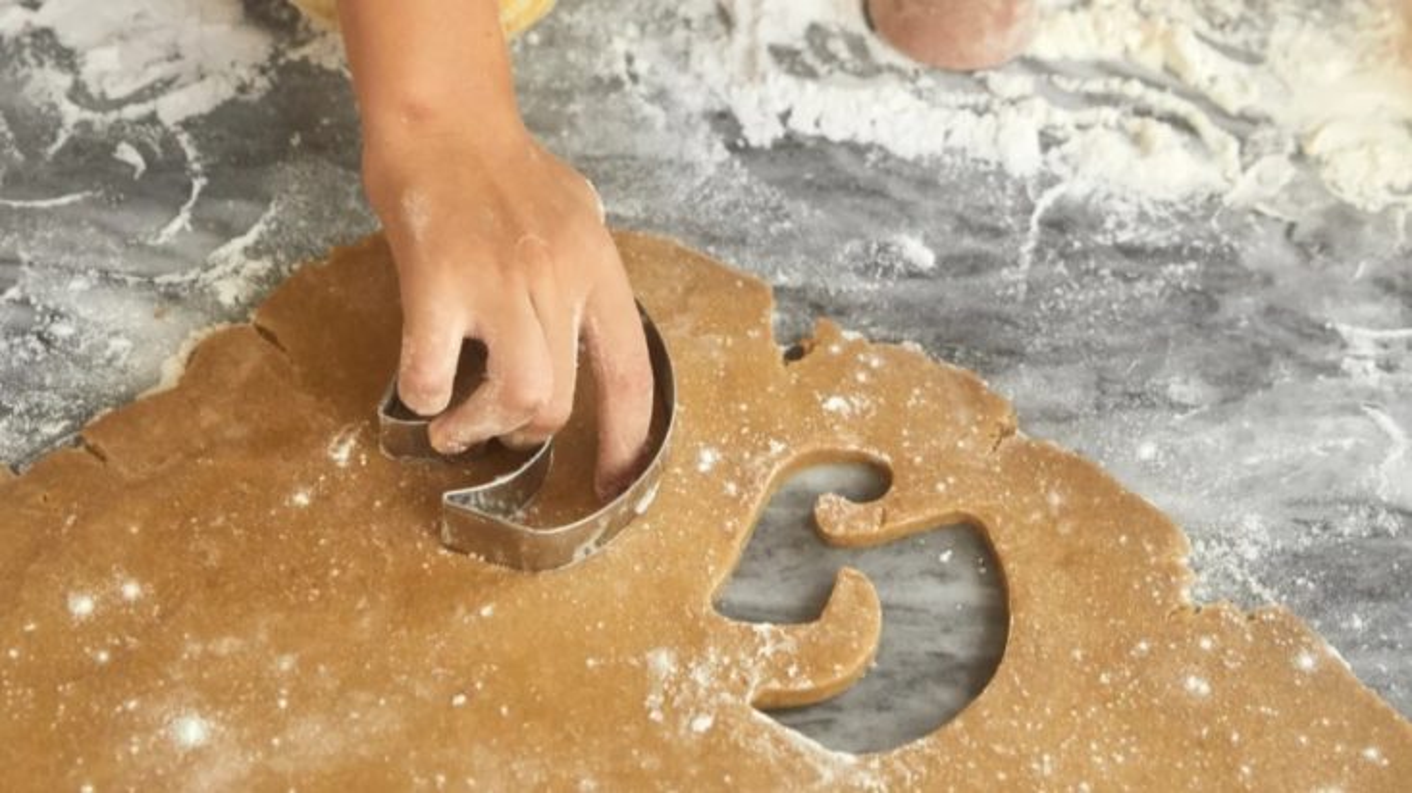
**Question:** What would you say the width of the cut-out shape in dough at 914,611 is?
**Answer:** 77 mm

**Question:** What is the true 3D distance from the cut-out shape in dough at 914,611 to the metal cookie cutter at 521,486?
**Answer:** 120 mm

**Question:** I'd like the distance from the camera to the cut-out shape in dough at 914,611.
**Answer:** 701 mm

